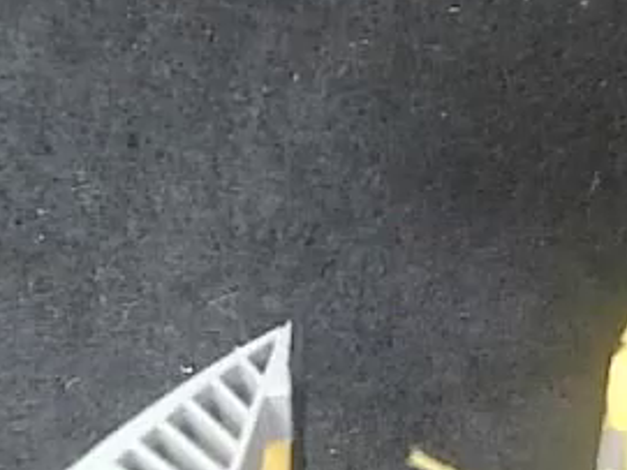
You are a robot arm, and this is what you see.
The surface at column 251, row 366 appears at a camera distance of 11.9 cm.
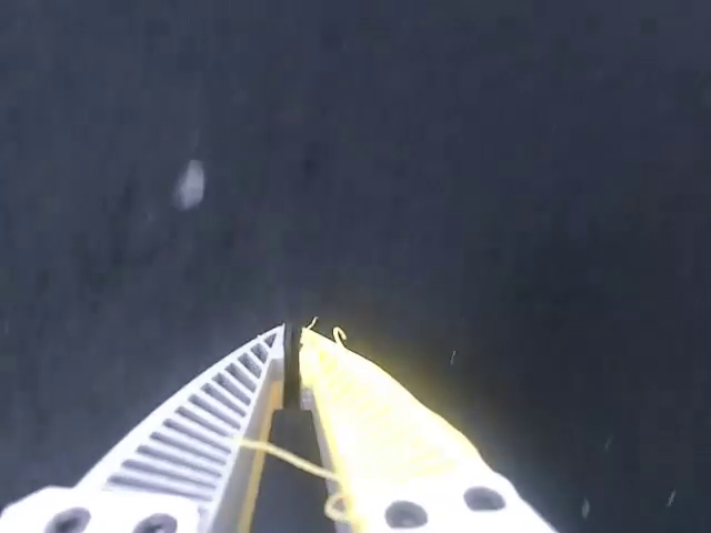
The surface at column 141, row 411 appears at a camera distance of 14.6 cm.
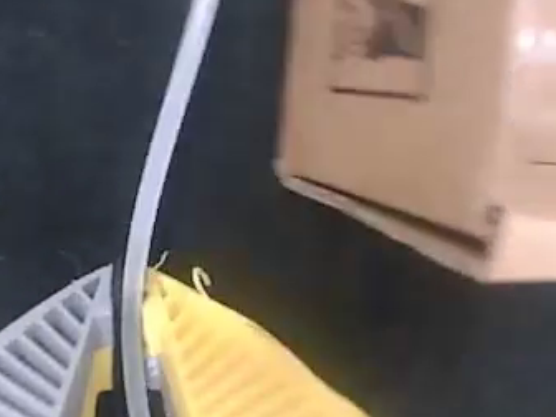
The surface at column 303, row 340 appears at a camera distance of 15.5 cm.
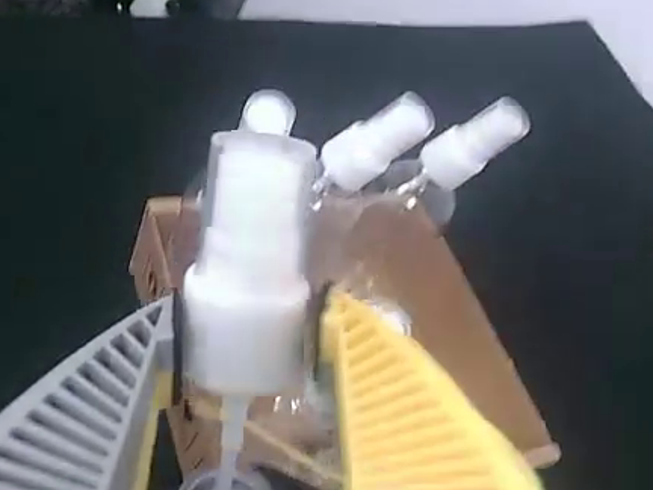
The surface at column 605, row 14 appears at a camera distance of 72.7 cm.
